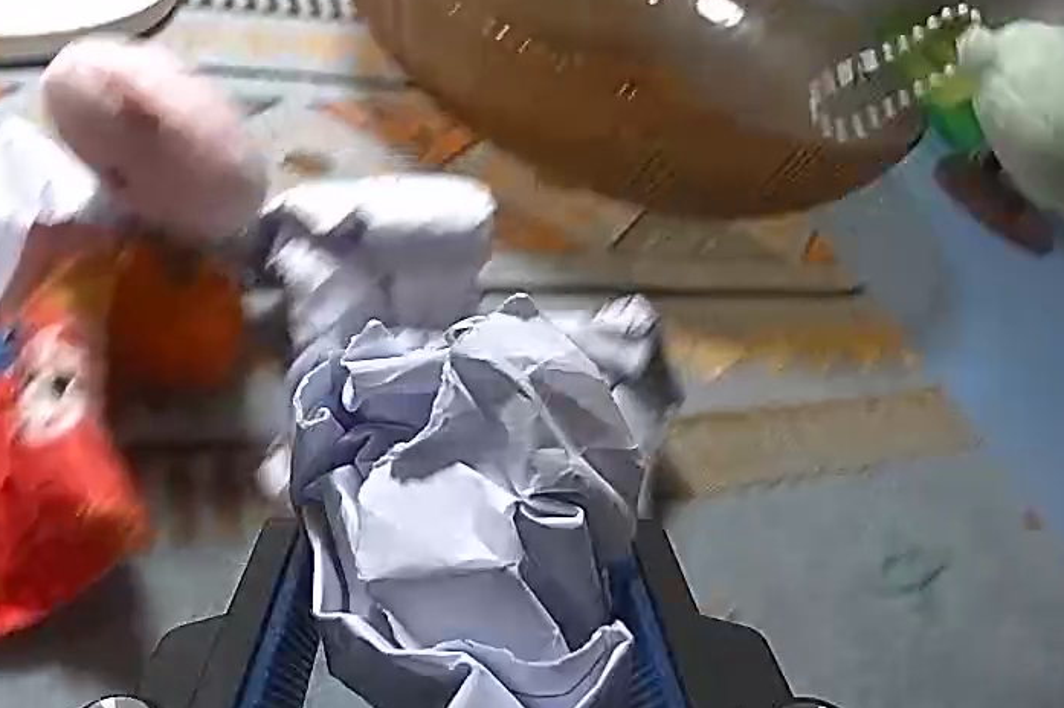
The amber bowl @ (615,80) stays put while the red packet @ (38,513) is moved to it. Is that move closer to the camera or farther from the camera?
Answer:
farther
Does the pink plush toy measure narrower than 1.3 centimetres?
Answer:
no
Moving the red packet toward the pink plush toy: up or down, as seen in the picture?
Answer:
up
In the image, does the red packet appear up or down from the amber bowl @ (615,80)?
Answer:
down
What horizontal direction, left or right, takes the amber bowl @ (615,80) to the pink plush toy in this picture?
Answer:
left
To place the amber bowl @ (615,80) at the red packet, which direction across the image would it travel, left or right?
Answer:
left
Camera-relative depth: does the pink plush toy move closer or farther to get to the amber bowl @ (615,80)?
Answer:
farther
